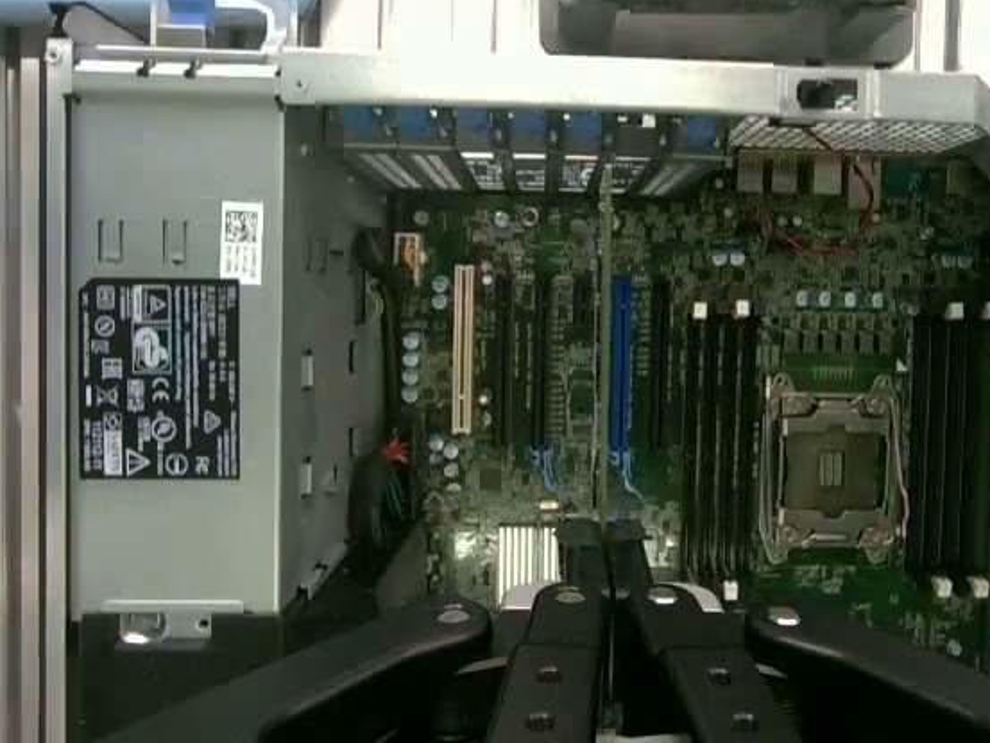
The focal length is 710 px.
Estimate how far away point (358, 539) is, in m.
0.302
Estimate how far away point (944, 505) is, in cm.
38.2
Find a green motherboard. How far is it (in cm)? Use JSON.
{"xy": [550, 425], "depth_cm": 37.3}
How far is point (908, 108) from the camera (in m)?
0.226
